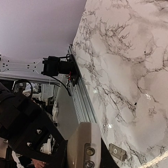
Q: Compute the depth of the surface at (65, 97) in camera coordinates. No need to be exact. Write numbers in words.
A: Sixty-six centimetres.
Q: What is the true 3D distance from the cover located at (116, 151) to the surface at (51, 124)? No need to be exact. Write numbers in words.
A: Sixteen centimetres.
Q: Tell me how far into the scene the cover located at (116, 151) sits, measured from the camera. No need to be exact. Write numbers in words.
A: Twenty-two centimetres.
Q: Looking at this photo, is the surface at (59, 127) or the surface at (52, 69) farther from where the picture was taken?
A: The surface at (59, 127).
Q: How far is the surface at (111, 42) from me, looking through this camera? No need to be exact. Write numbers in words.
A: Twenty-nine centimetres.
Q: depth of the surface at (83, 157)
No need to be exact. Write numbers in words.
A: Six centimetres.
